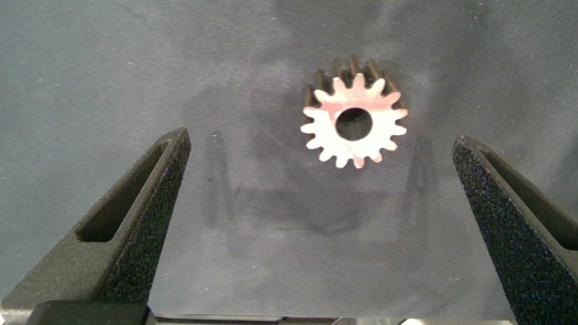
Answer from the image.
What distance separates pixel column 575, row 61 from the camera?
Approximately 14.7 centimetres.
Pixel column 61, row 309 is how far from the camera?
Approximately 6.2 centimetres.
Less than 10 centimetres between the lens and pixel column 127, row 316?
Yes.
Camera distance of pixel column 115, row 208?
Approximately 8.9 centimetres.
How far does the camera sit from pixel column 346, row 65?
Approximately 15.2 centimetres.
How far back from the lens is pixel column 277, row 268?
Approximately 22.6 centimetres.
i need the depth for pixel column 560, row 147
Approximately 16.9 centimetres.
